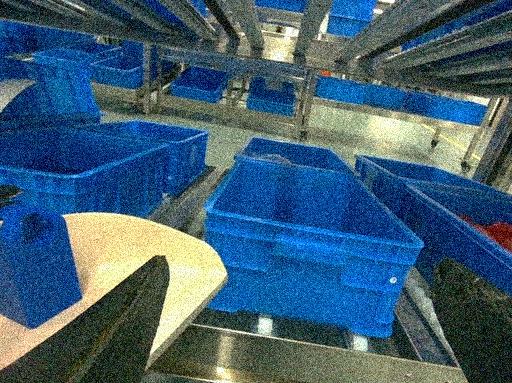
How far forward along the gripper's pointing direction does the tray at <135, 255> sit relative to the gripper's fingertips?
0.184m
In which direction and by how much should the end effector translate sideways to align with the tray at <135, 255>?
0.146m to the left
